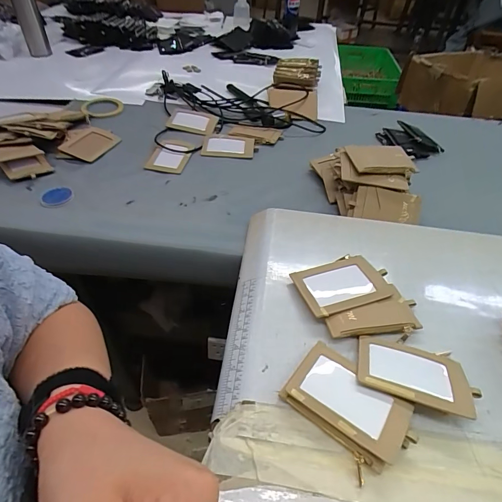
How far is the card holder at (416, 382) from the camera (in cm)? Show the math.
Endpoints: (357, 359), (473, 392)
Real size ≈ 12.5 cm
Apparent size = √((473 − 357)² + (392 − 359)²) = 121 px
Focal length ≈ 350 px
Distance from the camera = focal length × real size ÷ apparent size = 350 × 12.5 ÷ 121 = 36.2 cm
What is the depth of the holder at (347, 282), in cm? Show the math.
Endpoints: (301, 297), (380, 272)
Real size ≈ 10.5 cm
Apparent size = √((380 − 301)² + (297 − 272)²) = 83 px
Distance from the camera = focal length × real size ÷ apparent size = 350 × 10.5 ÷ 83 = 44.3 cm
